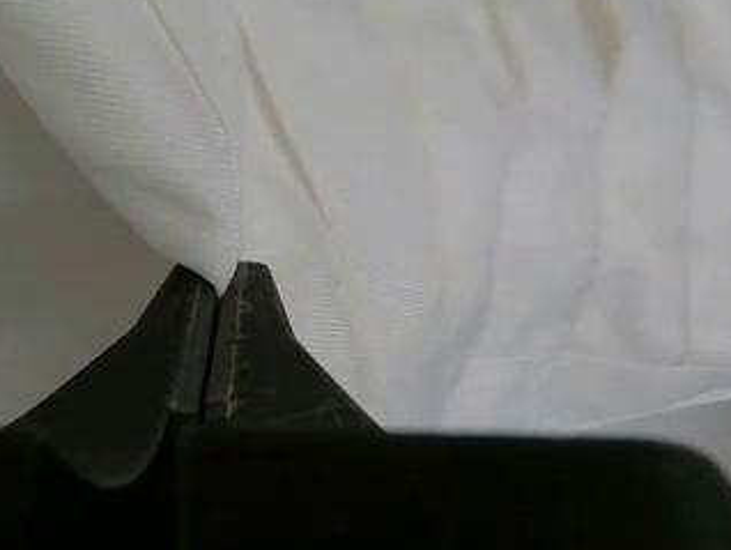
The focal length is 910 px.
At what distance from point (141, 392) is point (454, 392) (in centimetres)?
17.5

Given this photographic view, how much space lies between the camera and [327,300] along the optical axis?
0.203 m

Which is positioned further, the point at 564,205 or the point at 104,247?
the point at 564,205

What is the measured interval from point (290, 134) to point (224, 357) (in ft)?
0.288

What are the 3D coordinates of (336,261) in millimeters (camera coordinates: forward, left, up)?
(199, 7, 3)

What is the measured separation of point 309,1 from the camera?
0.583ft

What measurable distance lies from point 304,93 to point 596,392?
18.2 cm

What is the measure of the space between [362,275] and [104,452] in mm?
135

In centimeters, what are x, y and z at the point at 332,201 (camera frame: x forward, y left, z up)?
(19.2, 0.7, 1.6)

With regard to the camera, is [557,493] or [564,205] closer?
[557,493]

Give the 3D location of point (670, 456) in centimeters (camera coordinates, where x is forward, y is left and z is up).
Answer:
(3.7, -1.1, -0.7)

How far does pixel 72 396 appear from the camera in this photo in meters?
0.087

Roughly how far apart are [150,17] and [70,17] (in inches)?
0.68

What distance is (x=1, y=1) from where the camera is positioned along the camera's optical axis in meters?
0.132

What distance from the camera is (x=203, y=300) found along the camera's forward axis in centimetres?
12.1

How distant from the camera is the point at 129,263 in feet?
0.596

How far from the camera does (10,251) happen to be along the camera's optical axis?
0.166 metres

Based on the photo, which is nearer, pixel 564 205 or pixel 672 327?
pixel 564 205

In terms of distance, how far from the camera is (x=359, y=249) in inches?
7.93

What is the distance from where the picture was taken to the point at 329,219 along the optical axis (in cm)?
19.3

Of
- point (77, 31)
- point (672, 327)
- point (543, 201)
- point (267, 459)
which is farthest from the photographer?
point (672, 327)

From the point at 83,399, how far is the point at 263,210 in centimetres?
9.7

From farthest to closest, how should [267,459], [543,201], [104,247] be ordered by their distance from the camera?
[543,201] → [104,247] → [267,459]
